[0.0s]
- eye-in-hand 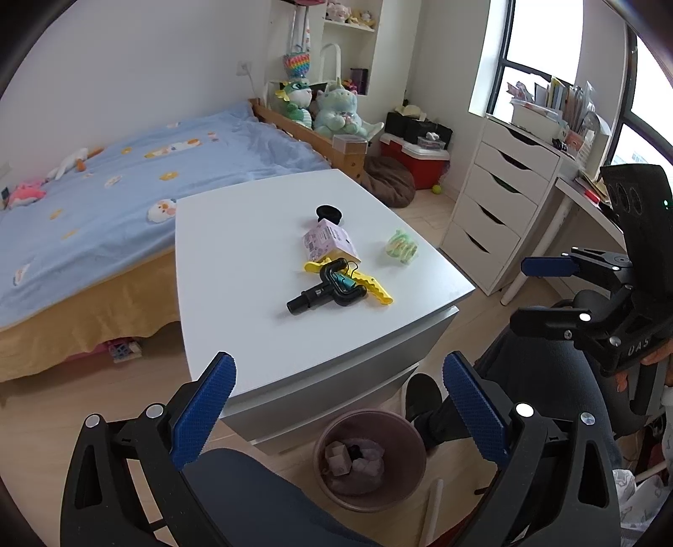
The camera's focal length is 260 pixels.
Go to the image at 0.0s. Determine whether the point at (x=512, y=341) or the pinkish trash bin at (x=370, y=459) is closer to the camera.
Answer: The point at (x=512, y=341).
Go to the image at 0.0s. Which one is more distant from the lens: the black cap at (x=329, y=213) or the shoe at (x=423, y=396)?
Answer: The shoe.
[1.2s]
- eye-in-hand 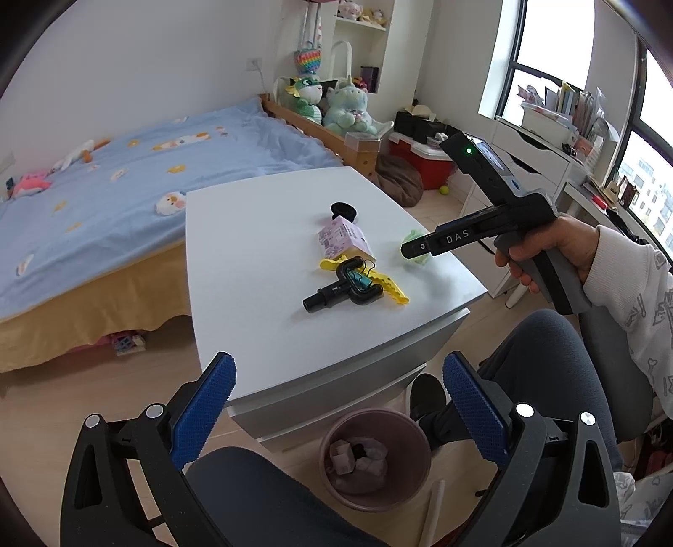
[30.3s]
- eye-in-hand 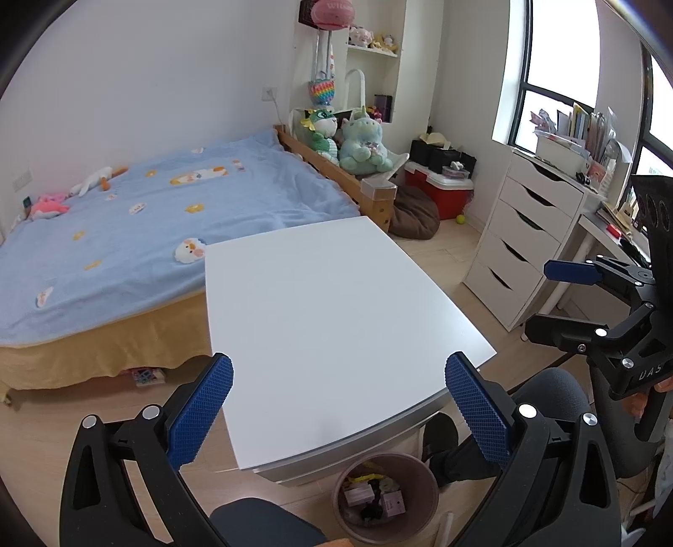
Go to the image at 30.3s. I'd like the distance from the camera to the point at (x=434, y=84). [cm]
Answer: Roughly 129.0 cm.
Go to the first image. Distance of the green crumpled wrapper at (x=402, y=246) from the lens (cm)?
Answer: Roughly 32.3 cm.
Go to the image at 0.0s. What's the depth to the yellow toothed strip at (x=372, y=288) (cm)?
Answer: Roughly 28.3 cm.
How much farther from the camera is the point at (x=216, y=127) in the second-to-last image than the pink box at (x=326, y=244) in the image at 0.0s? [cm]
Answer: 66.4 cm.
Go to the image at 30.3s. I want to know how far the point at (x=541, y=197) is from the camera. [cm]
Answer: Roughly 67.5 cm.
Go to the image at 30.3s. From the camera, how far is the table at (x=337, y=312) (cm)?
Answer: Roughly 34.7 cm.
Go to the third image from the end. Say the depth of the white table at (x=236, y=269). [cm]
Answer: Roughly 29.0 cm.
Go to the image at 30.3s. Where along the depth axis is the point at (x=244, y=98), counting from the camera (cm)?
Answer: Roughly 111.7 cm.
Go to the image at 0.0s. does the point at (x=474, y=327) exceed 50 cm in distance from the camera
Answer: Yes.
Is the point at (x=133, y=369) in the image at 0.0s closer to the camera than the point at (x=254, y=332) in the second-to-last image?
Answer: No.
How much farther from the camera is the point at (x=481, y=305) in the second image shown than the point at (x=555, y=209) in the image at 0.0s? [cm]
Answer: 27.6 cm.
